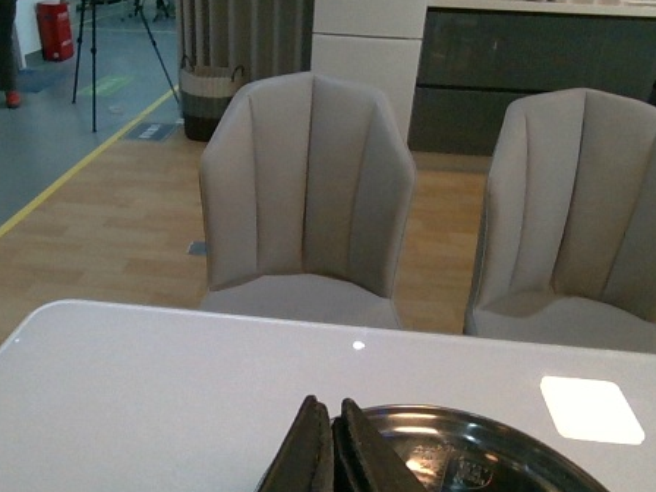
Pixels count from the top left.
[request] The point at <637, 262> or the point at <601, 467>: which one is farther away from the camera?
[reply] The point at <637, 262>.
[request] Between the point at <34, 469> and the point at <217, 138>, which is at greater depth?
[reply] The point at <217, 138>.
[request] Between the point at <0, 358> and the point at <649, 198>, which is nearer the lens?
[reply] The point at <0, 358>.
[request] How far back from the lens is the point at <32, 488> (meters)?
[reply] Roughly 0.498 meters.
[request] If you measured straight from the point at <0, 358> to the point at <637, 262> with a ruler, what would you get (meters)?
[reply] Roughly 1.323 meters.
